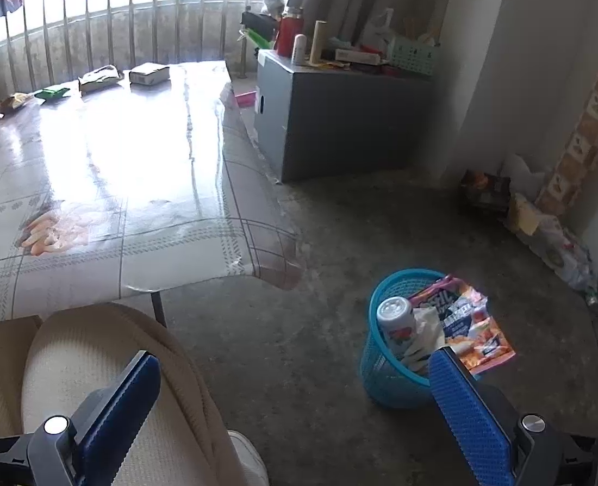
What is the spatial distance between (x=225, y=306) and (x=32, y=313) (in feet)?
1.90

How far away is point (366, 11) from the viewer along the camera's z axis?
106.3 centimetres

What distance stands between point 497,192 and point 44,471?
126.8 cm

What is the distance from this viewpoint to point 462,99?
1041 mm

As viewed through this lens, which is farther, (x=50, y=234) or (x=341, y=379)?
(x=341, y=379)

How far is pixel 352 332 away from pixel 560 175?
1.09m

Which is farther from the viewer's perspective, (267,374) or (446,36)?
(446,36)

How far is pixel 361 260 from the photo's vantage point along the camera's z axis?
2.962 ft

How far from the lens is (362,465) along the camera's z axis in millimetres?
514

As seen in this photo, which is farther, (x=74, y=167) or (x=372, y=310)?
(x=372, y=310)

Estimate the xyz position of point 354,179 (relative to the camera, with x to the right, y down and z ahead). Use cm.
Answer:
(20.3, -23.6, 120.2)

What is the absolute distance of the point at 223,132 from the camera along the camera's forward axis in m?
0.37

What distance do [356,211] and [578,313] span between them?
90.0 centimetres

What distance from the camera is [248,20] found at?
141.4 cm

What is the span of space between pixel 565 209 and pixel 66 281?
5.077ft

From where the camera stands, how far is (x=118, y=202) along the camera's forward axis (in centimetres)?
26.4

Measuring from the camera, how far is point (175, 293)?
2.464ft

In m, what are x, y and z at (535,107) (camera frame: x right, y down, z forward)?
(1.022, -0.604, 1.092)

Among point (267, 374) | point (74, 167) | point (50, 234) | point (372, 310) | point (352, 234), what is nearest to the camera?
point (50, 234)

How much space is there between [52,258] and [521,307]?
3.593 feet

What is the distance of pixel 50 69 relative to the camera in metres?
1.47

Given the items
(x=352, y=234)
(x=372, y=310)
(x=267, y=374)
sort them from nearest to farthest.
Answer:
(x=372, y=310) < (x=267, y=374) < (x=352, y=234)

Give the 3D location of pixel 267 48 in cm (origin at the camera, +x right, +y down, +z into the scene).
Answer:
(-13.5, -84.6, 126.8)
